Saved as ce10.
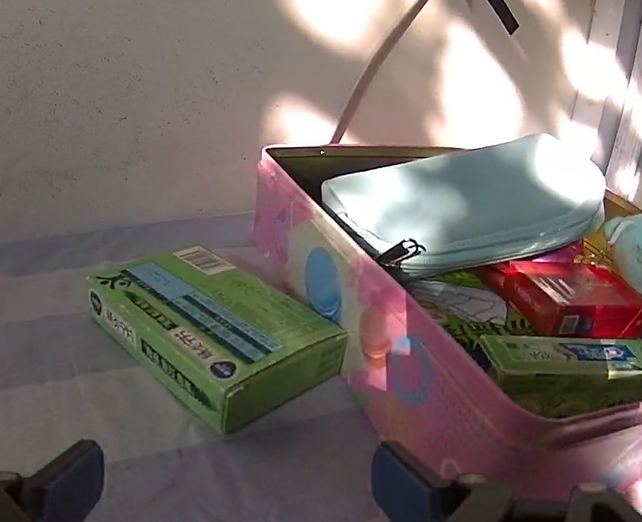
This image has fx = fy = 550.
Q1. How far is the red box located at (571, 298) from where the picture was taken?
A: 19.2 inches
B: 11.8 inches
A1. B

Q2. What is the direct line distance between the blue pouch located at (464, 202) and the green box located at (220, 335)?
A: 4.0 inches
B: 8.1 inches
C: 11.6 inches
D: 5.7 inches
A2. B

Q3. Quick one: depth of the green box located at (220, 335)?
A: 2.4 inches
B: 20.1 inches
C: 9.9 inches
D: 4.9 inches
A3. C

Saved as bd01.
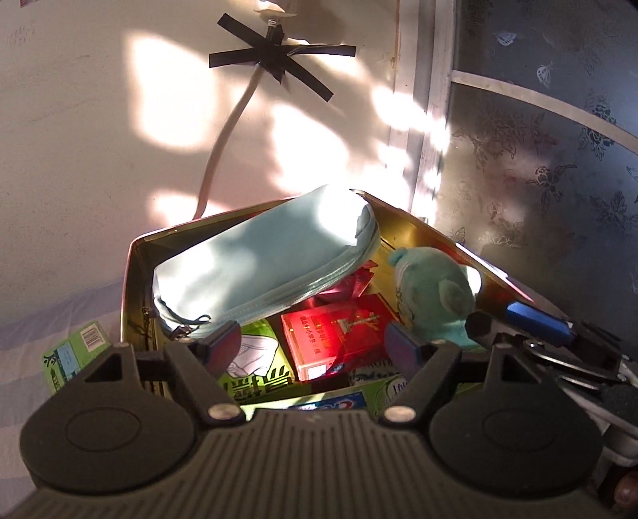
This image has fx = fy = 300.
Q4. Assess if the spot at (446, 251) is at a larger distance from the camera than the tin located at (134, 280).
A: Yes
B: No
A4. A

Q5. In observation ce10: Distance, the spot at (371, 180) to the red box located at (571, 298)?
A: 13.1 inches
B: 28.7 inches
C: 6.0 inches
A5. C

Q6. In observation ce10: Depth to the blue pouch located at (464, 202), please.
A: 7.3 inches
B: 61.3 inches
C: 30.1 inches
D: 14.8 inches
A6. D

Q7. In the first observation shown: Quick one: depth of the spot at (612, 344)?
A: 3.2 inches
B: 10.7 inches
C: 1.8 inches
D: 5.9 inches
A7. B

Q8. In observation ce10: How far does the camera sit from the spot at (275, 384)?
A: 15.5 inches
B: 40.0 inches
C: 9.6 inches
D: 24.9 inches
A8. C

